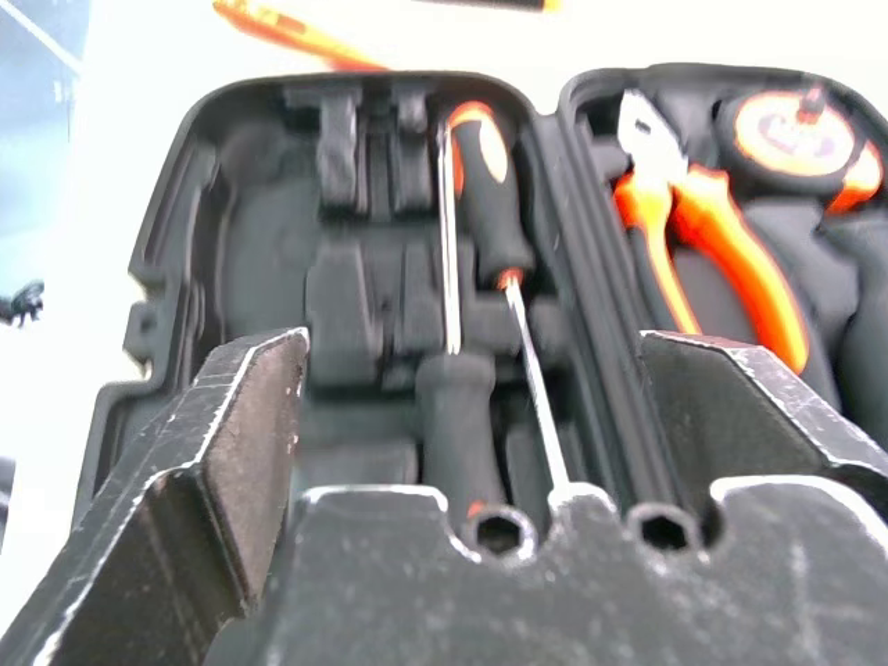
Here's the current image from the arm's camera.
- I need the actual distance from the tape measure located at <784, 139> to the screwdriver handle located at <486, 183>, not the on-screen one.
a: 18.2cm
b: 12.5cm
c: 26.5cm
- b: 12.5cm
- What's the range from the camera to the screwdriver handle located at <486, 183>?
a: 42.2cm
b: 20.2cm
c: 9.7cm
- b: 20.2cm
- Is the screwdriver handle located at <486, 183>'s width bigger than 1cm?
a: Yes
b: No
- a: Yes
